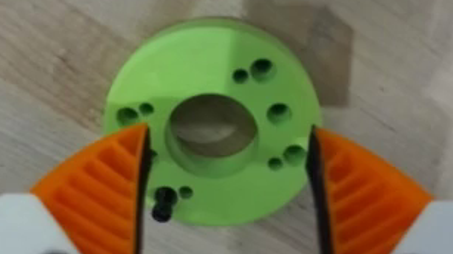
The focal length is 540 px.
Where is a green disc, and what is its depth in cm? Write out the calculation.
Pixel: (210, 56)
Edges: (161, 31), (274, 209)
Apparent size = sqrt((274 - 161)^2 + (209 - 31)^2) = 211 px
Actual size: about 8.8 cm
Depth = focal length * actual size / apparent size = 540 * 8.8 / 211 = 22.5 cm
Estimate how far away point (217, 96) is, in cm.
23.3
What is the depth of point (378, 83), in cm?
22.8
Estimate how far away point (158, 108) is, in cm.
21.6
